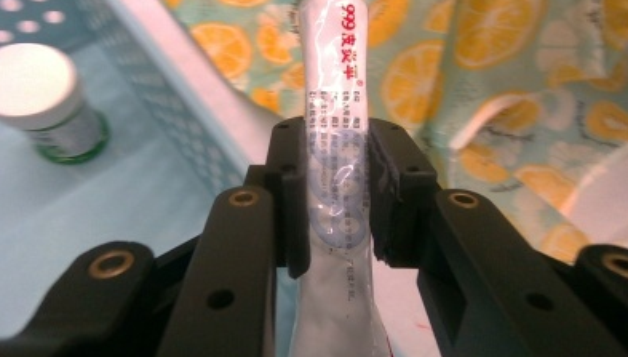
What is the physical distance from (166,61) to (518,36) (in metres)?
0.170

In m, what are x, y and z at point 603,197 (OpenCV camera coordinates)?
(0.217, 0.014, 0.259)

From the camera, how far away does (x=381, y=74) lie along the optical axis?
19.1cm

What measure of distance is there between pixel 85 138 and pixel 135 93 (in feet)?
0.154

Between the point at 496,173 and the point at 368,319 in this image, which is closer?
the point at 368,319

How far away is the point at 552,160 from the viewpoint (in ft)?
0.858

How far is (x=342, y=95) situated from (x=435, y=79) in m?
0.130

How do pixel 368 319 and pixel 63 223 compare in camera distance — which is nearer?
pixel 368 319

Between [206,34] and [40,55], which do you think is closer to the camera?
[40,55]

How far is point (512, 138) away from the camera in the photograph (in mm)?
263

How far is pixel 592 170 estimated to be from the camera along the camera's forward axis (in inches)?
10.30

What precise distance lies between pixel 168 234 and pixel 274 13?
0.177m

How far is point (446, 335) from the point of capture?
0.073 meters

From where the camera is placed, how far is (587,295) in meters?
0.063

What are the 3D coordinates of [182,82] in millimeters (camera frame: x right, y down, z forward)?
(-53, -39, 140)

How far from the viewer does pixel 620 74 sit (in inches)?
12.04

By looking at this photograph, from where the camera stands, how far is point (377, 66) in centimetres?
18.9
